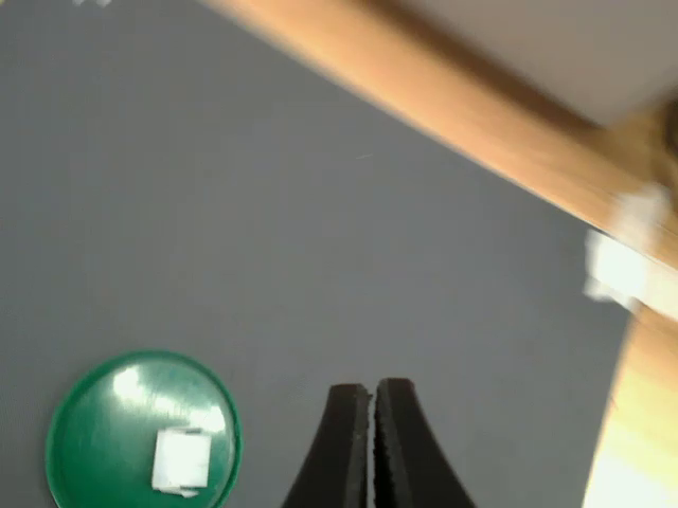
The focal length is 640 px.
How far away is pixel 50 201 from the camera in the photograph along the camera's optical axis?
1.074 ft

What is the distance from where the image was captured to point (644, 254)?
41.1 cm

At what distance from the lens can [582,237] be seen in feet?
1.322

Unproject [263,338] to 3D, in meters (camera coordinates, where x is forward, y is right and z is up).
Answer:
(0.336, -0.040, -0.044)

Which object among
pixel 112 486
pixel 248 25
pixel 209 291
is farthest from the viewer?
pixel 248 25

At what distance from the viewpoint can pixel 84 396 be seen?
0.304m

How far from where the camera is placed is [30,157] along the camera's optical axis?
0.331 metres

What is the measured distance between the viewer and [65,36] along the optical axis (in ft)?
1.158

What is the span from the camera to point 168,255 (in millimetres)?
336

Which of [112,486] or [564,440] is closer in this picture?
[112,486]

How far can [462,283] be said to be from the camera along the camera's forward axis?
0.373 metres

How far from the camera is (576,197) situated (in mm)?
411

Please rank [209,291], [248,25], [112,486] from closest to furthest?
[112,486]
[209,291]
[248,25]

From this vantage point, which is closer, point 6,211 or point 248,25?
point 6,211

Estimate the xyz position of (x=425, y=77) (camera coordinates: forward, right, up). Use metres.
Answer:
(0.409, 0.054, 0.111)

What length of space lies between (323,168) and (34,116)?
6.09 inches

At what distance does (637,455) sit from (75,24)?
15.53 inches

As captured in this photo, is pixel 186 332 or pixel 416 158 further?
pixel 416 158

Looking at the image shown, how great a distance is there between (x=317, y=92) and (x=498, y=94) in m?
0.122

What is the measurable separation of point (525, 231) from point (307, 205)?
0.136 meters

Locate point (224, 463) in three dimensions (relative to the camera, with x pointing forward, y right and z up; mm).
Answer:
(311, -55, -101)

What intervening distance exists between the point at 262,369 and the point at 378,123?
6.45 inches

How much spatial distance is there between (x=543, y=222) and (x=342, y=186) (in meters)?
0.129
